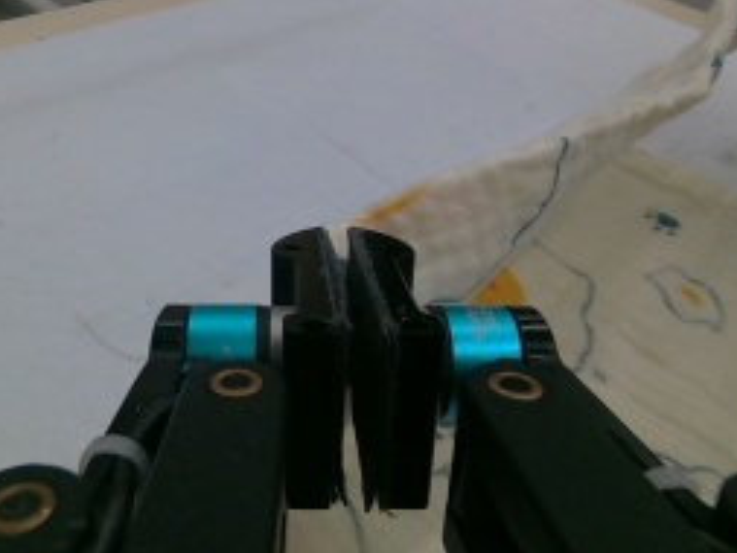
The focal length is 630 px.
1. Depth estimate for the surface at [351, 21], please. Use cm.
40.0 cm
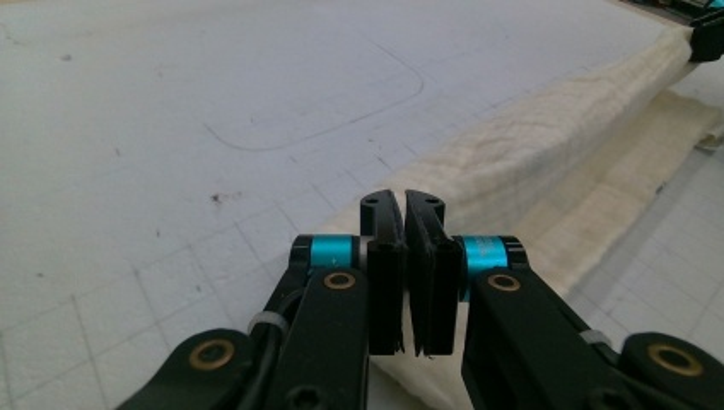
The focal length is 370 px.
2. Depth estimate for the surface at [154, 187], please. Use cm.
16.4 cm
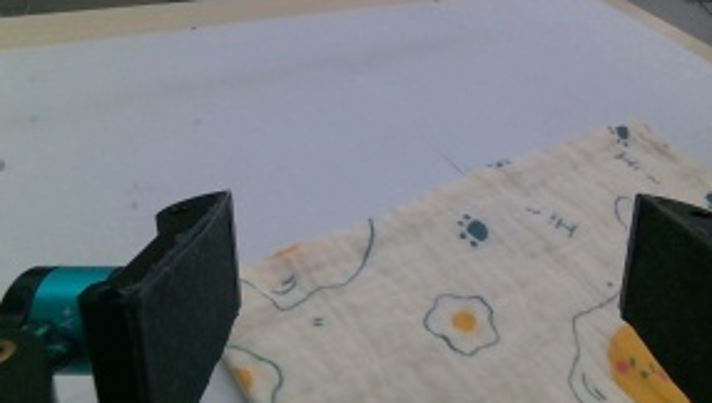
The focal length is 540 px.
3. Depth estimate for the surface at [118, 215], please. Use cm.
21.7 cm
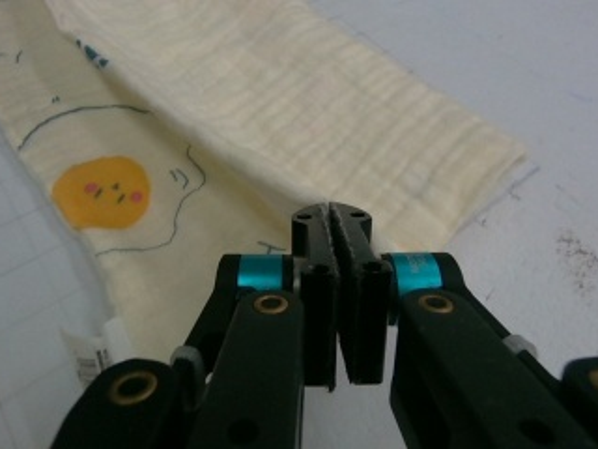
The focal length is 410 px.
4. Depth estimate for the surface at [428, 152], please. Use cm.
17.8 cm
